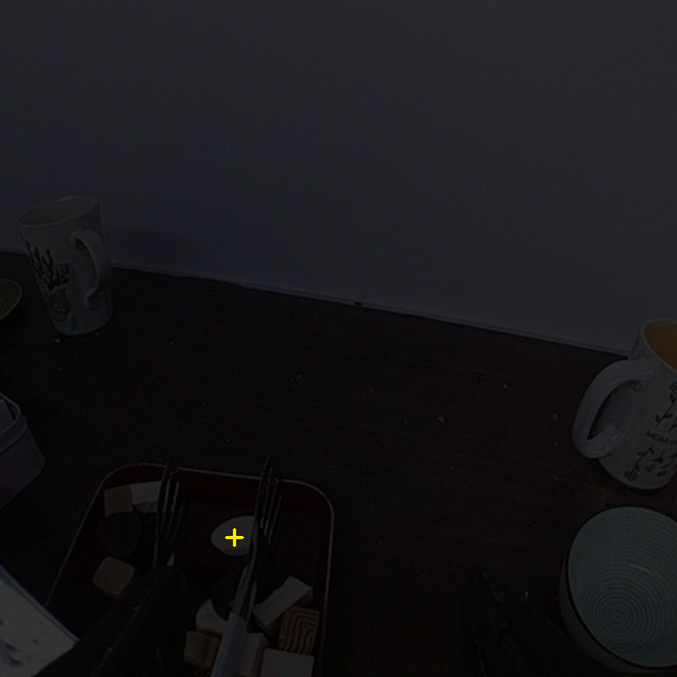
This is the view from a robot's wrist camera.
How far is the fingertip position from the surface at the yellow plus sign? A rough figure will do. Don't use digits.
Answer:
Twenty-one centimetres
